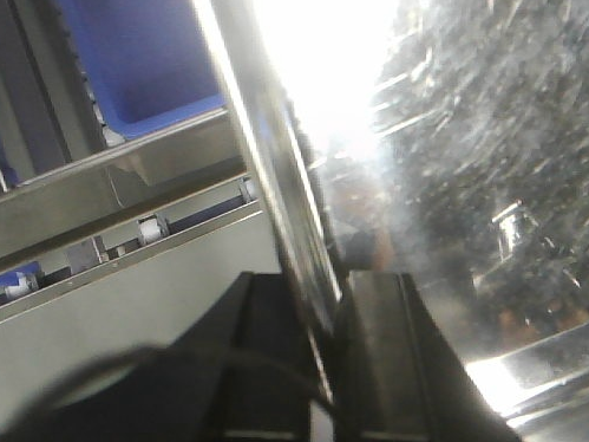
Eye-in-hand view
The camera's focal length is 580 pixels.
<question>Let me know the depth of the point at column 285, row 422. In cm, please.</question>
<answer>8.4 cm.</answer>
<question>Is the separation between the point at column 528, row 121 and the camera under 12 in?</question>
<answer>Yep.</answer>
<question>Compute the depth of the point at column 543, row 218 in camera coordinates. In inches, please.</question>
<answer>6.3 in.</answer>
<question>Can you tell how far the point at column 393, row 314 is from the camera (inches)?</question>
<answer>4.1 in.</answer>
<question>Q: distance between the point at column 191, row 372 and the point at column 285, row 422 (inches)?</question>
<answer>0.6 in.</answer>
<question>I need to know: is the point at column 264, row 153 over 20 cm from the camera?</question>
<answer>Nope.</answer>
